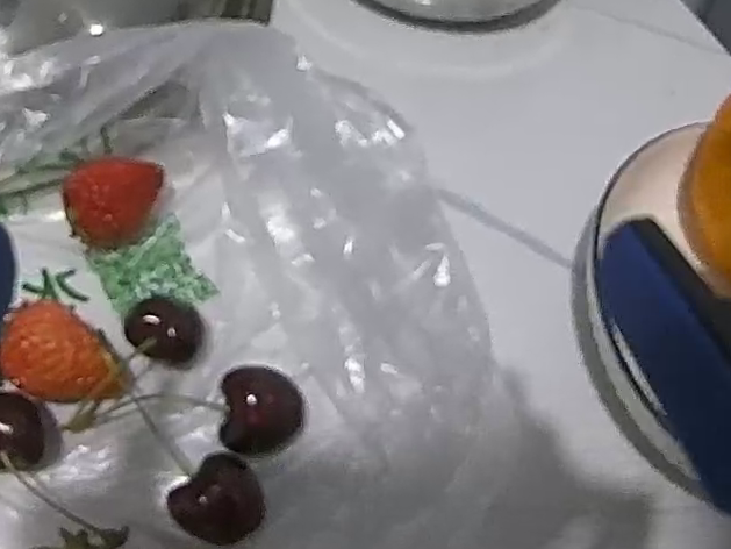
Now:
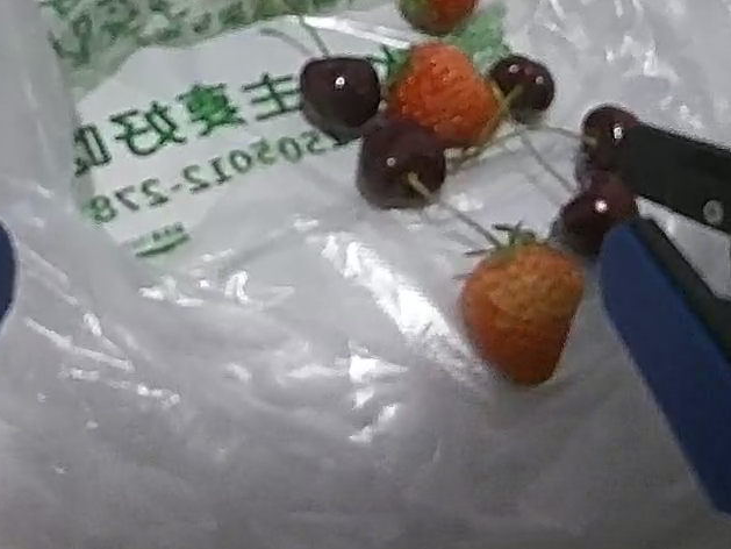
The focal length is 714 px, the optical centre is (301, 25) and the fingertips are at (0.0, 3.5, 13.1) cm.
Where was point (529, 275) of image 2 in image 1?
out of view
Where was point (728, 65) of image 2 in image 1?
[413, 301]
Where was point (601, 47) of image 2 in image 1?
[284, 266]
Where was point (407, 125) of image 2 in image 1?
[12, 391]
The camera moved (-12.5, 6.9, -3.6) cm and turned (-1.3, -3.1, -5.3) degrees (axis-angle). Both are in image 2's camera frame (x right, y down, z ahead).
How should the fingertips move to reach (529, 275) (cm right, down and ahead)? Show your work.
Match in image 1: out of view, so can't triangulate
Depth ≈ 17.5 cm
Right of the camera ≈ 6.1 cm
Down from the camera ≈ 6.7 cm
Offset = (right, down, depth) - fingertips = (6.1, 6.7, 17.5) - (0.0, 3.5, 13.1) = (6.1, 3.2, 4.4) cm
Between the fingers? no
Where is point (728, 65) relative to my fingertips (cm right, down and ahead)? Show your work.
Match in image 1: (413, 301)
Lens distortion: too large to triangulate
Depth ≈ 23.1 cm
Right of the camera ≈ 15.8 cm
Down from the camera ≈ 1.5 cm
Offset = (right, down, depth) - fingertips = (15.8, 1.5, 23.1) - (0.0, 3.5, 13.1) = (15.8, -2.0, 10.0) cm
Between the fingers? no
